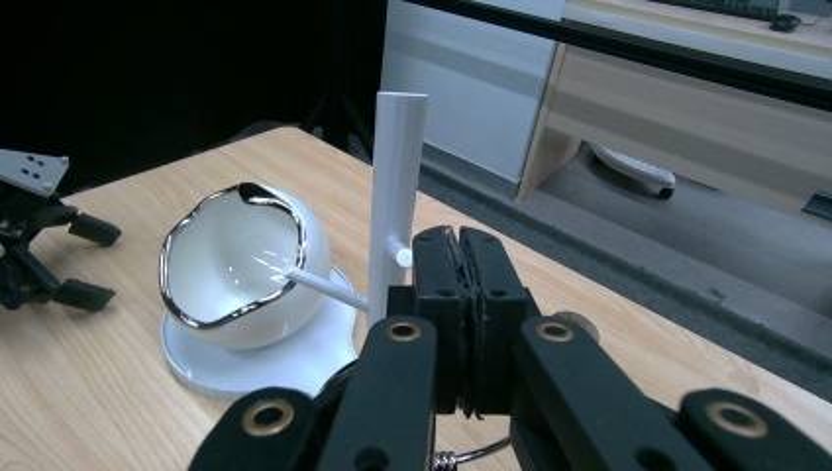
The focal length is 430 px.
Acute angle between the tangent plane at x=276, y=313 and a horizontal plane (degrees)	84
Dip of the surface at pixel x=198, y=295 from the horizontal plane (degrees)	62
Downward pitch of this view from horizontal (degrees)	38
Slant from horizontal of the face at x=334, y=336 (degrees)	1
